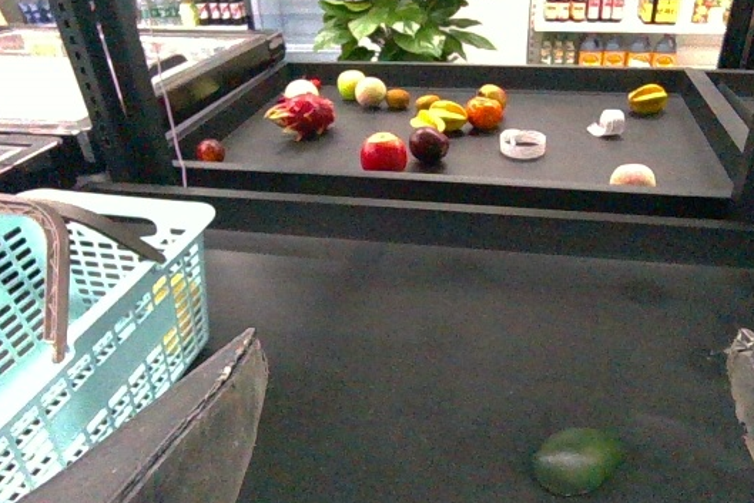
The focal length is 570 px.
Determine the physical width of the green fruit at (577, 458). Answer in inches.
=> It's about 3in across.
